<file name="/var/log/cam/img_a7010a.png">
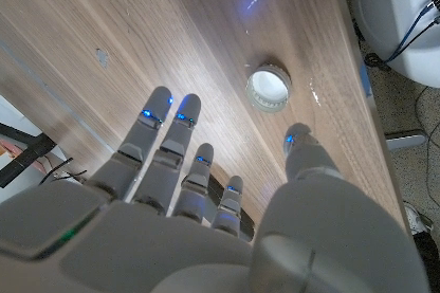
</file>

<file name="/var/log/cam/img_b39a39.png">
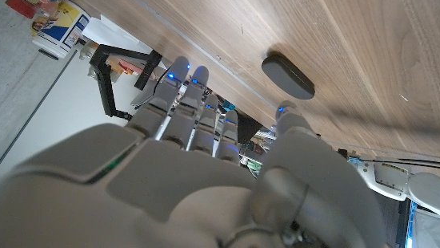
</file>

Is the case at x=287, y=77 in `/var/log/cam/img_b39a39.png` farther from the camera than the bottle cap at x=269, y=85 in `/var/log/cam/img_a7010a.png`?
yes

